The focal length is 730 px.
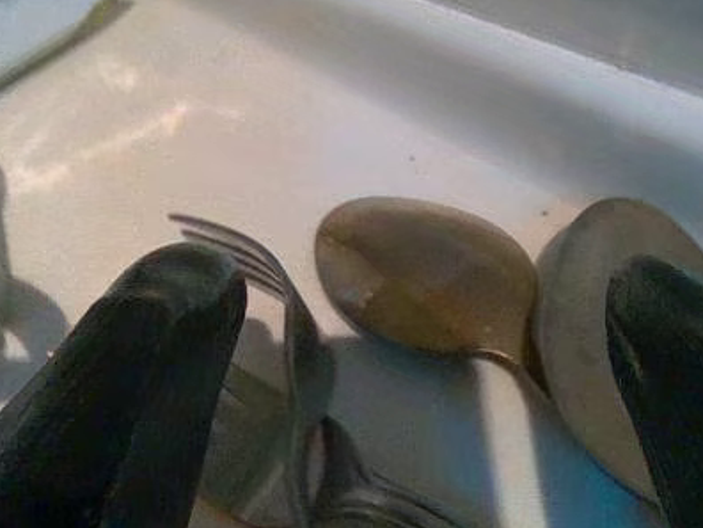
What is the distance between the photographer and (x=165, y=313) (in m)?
0.078

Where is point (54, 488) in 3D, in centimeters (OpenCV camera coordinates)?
(-2.5, 1.9, 6.1)

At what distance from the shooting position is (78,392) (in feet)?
0.223

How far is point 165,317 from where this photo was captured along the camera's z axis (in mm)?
77

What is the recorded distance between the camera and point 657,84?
14.4 centimetres

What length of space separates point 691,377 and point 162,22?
0.833 feet

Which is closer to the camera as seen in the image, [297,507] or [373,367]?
[297,507]

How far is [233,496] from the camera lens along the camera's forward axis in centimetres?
14.1

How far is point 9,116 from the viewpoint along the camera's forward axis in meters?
0.257

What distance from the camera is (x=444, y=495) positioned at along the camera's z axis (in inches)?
5.36

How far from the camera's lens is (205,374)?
8.5 cm

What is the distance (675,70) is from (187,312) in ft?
0.363

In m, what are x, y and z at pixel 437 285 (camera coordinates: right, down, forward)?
(0.020, 0.005, 0.163)

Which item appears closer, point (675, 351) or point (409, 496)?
point (675, 351)

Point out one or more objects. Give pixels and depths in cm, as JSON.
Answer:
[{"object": "fork", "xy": [292, 409], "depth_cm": 15.1}]

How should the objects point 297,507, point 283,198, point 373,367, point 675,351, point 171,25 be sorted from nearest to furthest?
point 675,351
point 297,507
point 373,367
point 283,198
point 171,25

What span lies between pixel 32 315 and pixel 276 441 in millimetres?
84

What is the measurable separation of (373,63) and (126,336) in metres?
0.150
